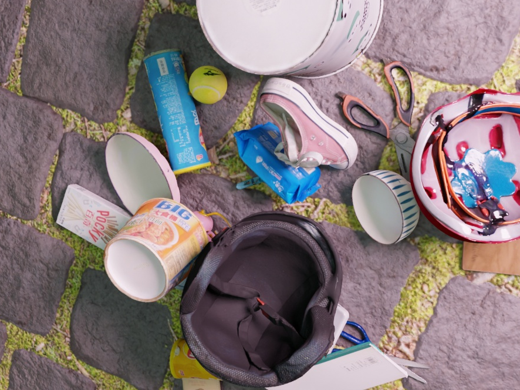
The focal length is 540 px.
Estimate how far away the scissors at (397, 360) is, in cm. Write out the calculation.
Edges: (341, 330), (426, 382)
Actual size across the line of sight ≈ 16.9 cm
Size in the image = √((426 − 341)² + (382 − 330)²) = 100 px
Depth = focal length × actual size / size in the image = 540 × 16.9 / 100 = 91.3 cm
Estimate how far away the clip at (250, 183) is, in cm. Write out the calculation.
Edges: (235, 187), (261, 179)
Actual size across the line of sight ≈ 4.7 cm
Size in the image = √((261 − 235)² + (187 − 179)²) = 27 px
Depth = focal length × actual size / size in the image = 540 × 4.7 / 27 = 94.0 cm
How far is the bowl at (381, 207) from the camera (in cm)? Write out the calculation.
Edges: (385, 170), (385, 244)
Actual size across the line of sight ≈ 11.6 cm
Size in the image = 244 − 170 = 74 px
Depth = focal length × actual size / size in the image = 540 × 11.6 / 74 = 84.6 cm
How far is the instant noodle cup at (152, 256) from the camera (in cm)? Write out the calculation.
Edges: (183, 205), (124, 294)
Actual size across the line of sight ≈ 17.5 cm
Size in the image = √((183 − 124)² + (294 − 205)²) = 107 px
Depth = focal length × actual size / size in the image = 540 × 17.5 / 107 = 88.3 cm
